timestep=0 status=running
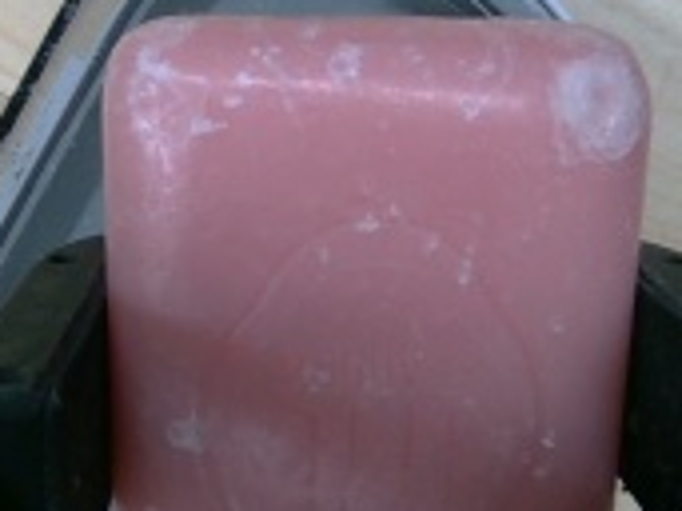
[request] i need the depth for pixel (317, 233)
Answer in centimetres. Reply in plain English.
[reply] The distance from the camera to pixel (317, 233) is 7.8 centimeters.
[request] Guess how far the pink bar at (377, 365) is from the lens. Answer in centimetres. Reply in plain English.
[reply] The pink bar at (377, 365) sits 8.0 centimeters from the camera.
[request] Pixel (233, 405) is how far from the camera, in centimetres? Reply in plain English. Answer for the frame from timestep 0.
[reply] The picture puts pixel (233, 405) at a depth of 8.1 centimeters.
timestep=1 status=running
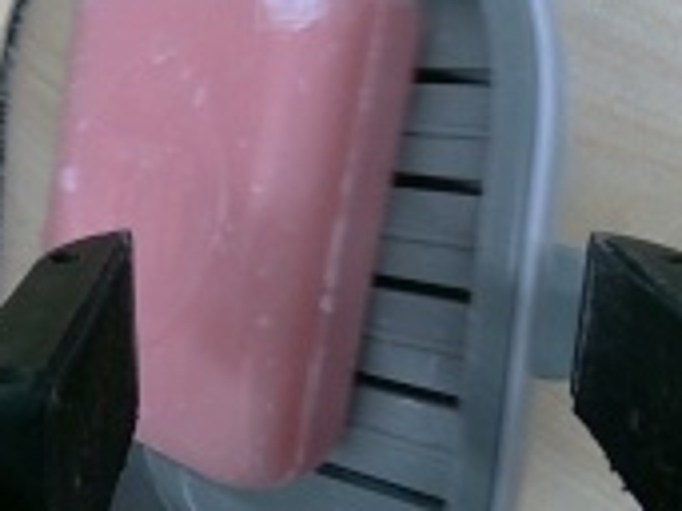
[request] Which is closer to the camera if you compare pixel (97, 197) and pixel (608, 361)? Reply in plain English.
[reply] Comparing how far pixel (97, 197) and pixel (608, 361) are from the camera, the nearer is pixel (608, 361).
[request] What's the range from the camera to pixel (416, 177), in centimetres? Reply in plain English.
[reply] Pixel (416, 177) sits 16.1 centimeters from the camera.
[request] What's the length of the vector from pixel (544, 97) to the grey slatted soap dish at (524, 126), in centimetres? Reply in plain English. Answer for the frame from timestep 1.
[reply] Going straight from pixel (544, 97) to the grey slatted soap dish at (524, 126) covers 0.5 centimeters.
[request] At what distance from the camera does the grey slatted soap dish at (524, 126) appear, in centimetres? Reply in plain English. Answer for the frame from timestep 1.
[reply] The range from the camera to the grey slatted soap dish at (524, 126) is 14.3 centimeters.
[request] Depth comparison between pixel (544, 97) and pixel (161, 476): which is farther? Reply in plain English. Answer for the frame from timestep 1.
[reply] In terms of distance to the camera, between pixel (544, 97) and pixel (161, 476) the larger belongs to pixel (161, 476).
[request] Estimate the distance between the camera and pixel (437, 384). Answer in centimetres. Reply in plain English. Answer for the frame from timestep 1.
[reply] From the lens, pixel (437, 384) is about 16.1 centimeters away.
